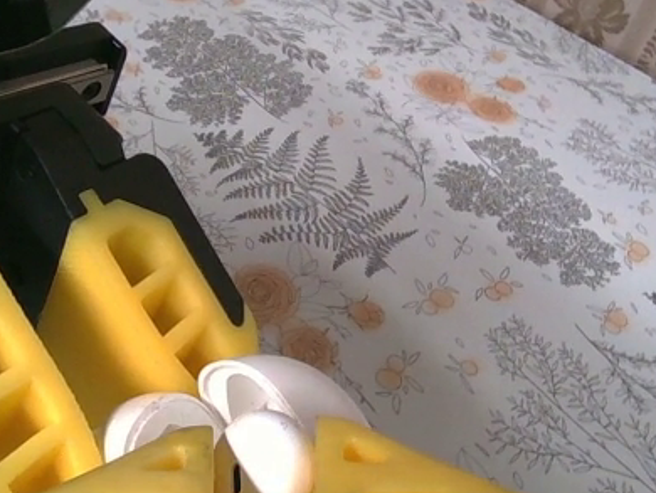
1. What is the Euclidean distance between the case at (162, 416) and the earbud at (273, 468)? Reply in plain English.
Estimated: 3.1 centimetres.
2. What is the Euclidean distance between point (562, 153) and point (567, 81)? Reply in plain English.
Estimated: 9.1 centimetres.
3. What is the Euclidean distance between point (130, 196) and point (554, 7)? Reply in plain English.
Estimated: 55.6 centimetres.
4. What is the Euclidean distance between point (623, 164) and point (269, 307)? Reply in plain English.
Estimated: 27.2 centimetres.
